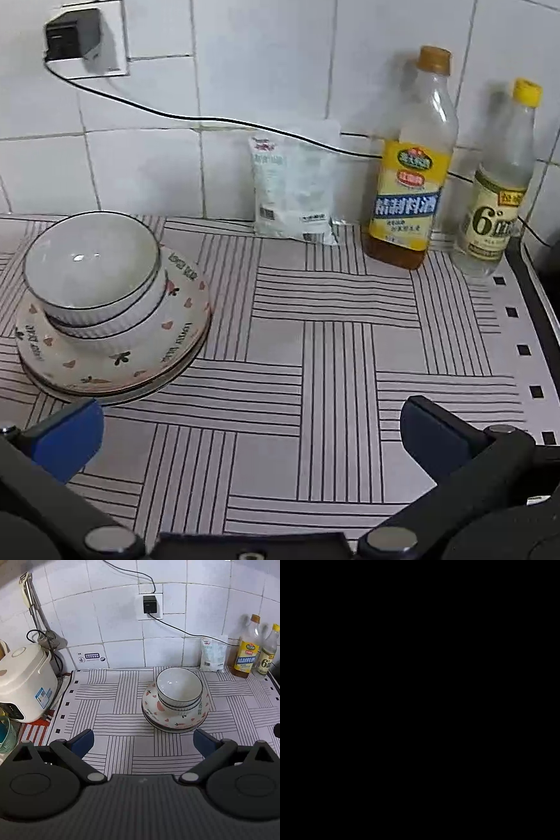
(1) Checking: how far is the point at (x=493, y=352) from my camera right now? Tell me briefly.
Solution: I'd estimate 44.0 cm.
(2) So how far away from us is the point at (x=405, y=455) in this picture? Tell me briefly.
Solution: Roughly 35.7 cm from the viewpoint.
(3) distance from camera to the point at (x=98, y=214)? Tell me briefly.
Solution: The point at (x=98, y=214) sits about 38.3 cm away.
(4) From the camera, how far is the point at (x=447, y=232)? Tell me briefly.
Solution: Roughly 57.7 cm.
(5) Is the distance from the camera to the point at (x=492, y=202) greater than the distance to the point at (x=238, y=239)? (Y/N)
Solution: N
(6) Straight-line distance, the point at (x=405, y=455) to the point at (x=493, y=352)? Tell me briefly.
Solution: It's about 15.6 cm.
